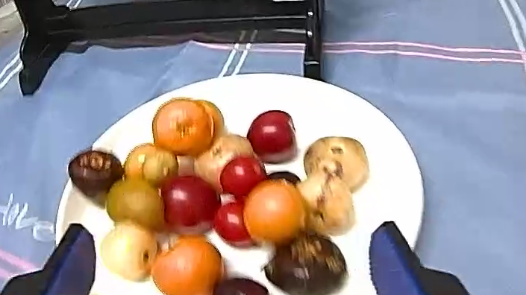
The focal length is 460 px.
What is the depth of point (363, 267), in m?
0.26
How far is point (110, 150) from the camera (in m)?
0.37
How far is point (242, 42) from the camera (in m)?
0.52
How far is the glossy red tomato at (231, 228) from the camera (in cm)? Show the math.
True size ≈ 2.9 cm
Endpoints: (224, 202), (236, 245)
Size in pixels = √((236 - 224)² + (245 - 202)²) = 45 px
Distance = focal length · true size / size in pixels = 460 · 2.9 / 45 = 29.6 cm
